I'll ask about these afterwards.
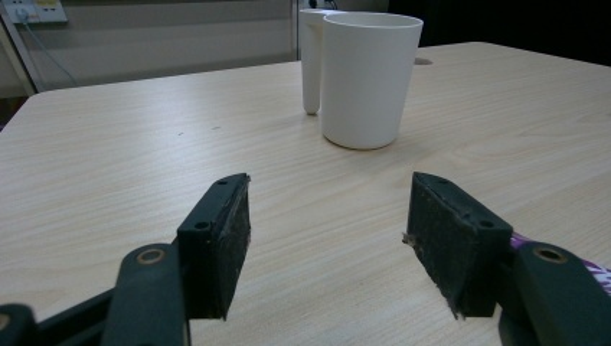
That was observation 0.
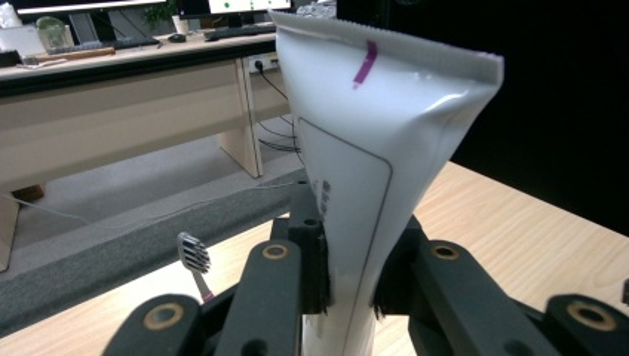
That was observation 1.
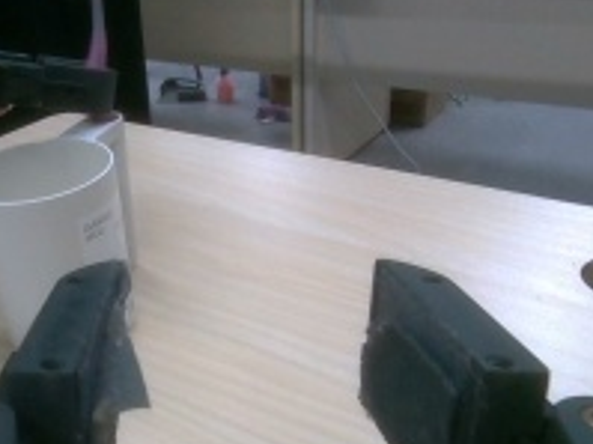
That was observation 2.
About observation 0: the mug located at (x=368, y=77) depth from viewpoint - 22.4 cm.
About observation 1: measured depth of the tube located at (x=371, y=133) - 5.4 cm.
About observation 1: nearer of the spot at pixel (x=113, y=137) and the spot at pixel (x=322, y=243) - The spot at pixel (x=322, y=243).
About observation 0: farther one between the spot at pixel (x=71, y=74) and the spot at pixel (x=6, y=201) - The spot at pixel (x=71, y=74).
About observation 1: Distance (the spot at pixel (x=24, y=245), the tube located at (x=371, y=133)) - 190.9 cm.
